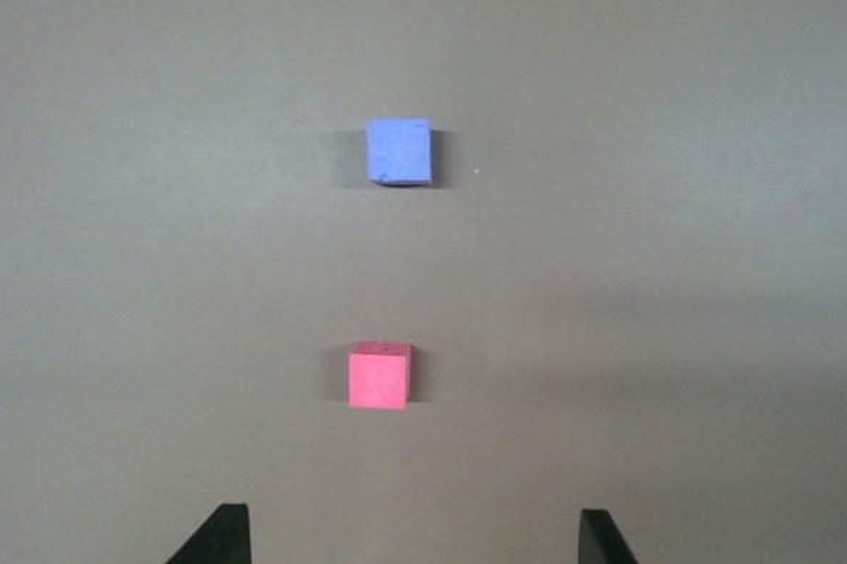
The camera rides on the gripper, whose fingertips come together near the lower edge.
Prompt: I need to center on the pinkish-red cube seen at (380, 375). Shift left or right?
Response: left

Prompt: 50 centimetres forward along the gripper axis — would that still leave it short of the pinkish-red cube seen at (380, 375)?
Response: no

